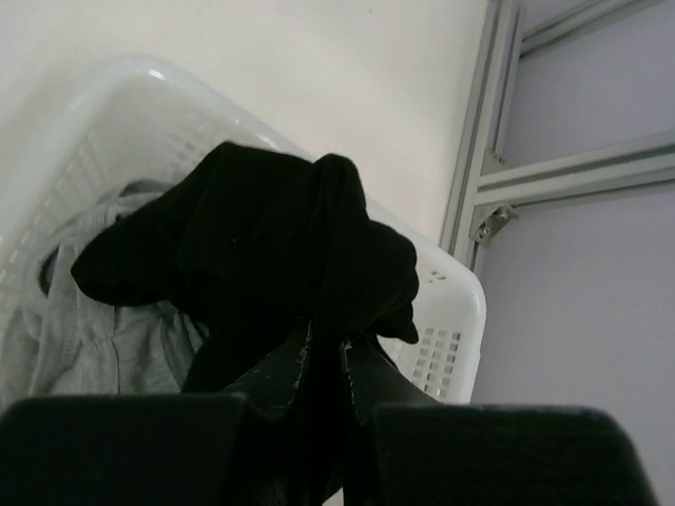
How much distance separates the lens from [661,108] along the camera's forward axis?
1.446ft

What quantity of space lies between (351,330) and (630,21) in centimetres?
62.5

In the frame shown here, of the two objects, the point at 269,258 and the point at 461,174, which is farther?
the point at 461,174

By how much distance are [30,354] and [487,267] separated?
1.493ft

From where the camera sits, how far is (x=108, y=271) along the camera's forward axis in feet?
0.575

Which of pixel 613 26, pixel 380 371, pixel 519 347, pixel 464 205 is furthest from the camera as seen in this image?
pixel 613 26

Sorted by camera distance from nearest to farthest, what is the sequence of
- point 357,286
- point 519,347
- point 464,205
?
1. point 357,286
2. point 519,347
3. point 464,205

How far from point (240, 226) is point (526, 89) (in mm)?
598

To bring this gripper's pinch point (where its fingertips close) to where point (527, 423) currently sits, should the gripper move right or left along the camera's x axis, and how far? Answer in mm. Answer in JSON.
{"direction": "right", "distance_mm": 19}

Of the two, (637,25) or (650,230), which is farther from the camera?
(637,25)

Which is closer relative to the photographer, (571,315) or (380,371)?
(380,371)

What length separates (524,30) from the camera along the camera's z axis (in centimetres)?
61.7

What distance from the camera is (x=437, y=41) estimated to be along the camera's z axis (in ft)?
1.706

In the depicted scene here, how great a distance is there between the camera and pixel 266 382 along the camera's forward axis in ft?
0.270

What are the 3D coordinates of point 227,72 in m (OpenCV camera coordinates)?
(-0.095, -0.159, 0.354)

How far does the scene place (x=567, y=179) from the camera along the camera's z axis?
0.400 meters

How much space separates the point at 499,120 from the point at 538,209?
0.149m

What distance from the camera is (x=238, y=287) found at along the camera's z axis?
0.476 feet

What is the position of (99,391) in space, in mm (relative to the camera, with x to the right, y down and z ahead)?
(-103, 58, 177)

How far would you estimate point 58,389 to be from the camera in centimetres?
18.3

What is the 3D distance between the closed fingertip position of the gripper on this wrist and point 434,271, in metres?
0.222

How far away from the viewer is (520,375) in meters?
0.426

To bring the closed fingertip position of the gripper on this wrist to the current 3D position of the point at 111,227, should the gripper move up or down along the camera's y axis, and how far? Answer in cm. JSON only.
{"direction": "up", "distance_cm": 3.4}

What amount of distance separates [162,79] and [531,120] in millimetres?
516

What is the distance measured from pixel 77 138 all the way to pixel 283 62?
0.238m

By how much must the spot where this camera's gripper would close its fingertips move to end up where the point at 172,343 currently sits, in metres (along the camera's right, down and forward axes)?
(-0.073, 0.020, 0.043)

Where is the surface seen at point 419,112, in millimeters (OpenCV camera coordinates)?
(98, -173, 494)
